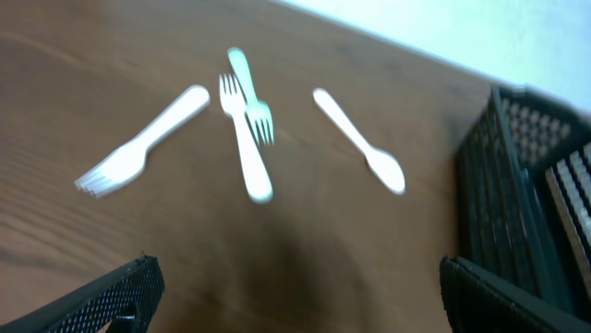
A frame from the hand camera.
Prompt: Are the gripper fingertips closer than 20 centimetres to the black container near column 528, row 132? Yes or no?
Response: no

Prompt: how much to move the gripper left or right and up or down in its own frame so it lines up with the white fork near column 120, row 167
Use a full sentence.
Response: It's 14.7 centimetres to the left and 3.7 centimetres down in the gripper's frame.

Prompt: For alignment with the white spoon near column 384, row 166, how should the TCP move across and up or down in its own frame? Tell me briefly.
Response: It's 9.3 centimetres to the right and 6.8 centimetres down.

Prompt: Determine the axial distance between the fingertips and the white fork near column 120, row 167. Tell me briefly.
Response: Around 15.0 centimetres forward.

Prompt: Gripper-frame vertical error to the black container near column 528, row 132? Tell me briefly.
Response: It's 4.5 centimetres down.

